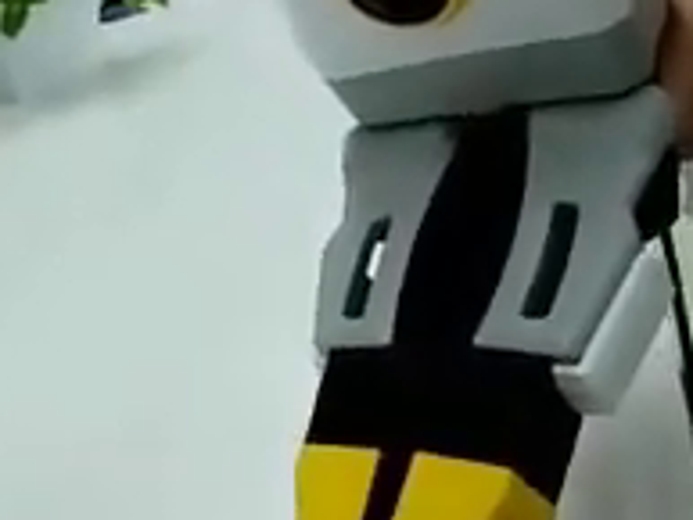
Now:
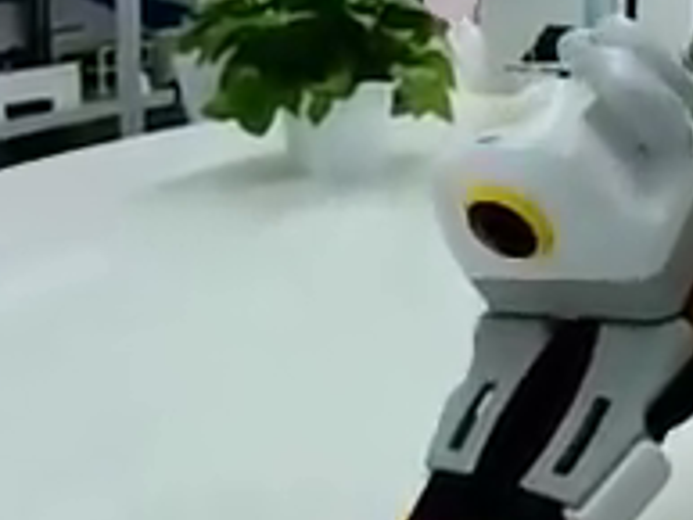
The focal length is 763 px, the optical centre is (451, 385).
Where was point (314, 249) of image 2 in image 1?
[11, 180]
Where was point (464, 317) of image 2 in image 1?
[197, 230]
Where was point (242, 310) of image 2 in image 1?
out of view
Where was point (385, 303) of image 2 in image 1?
[95, 231]
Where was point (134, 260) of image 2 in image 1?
out of view
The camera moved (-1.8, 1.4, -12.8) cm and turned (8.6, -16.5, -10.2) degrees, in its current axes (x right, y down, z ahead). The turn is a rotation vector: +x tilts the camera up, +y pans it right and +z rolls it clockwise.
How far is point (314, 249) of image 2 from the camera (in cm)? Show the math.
In image 1: (11, 180)
Lens distortion: too large to triangulate
Depth ≈ 68.0 cm
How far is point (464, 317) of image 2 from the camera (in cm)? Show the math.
In image 1: (197, 230)
Lens distortion: too large to triangulate
Depth ≈ 54.3 cm
